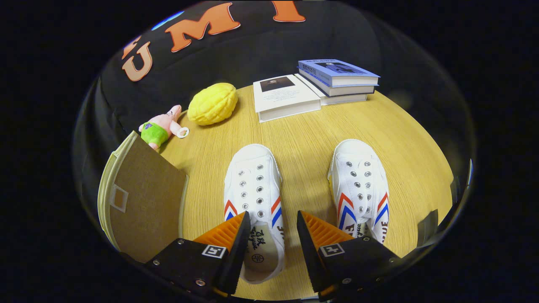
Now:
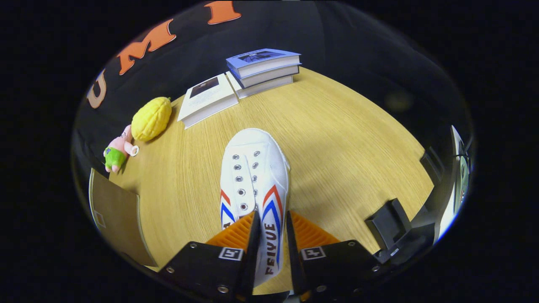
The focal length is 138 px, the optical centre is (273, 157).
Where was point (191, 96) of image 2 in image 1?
[263, 90]
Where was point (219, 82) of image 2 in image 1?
[294, 83]
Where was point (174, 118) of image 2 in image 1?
[241, 108]
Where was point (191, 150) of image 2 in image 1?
[273, 146]
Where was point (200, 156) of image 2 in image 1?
[287, 154]
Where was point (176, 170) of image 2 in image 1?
hidden
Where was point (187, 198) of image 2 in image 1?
hidden
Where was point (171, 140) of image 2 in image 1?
[240, 131]
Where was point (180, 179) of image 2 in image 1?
hidden
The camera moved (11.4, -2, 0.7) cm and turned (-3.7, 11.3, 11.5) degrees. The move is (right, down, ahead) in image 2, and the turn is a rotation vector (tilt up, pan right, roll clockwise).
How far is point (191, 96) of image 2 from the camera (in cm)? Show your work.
Same point in image 1: (263, 90)
Lens distortion: too large to triangulate
Estimated depth ~ 34.8 cm
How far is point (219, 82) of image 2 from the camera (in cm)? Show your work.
Same point in image 1: (294, 83)
Lens distortion: too large to triangulate
Estimated depth ~ 36.1 cm
